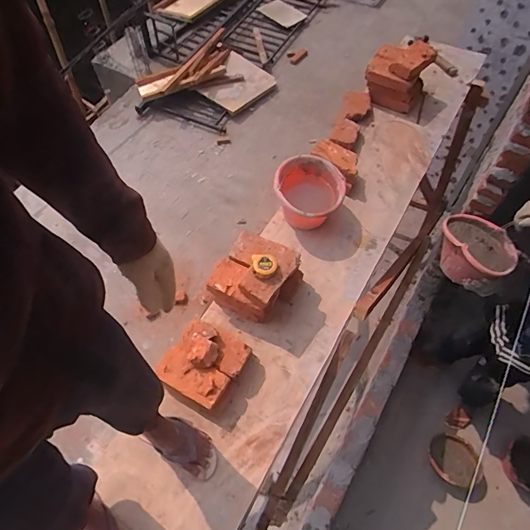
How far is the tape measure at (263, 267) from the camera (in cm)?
112.9
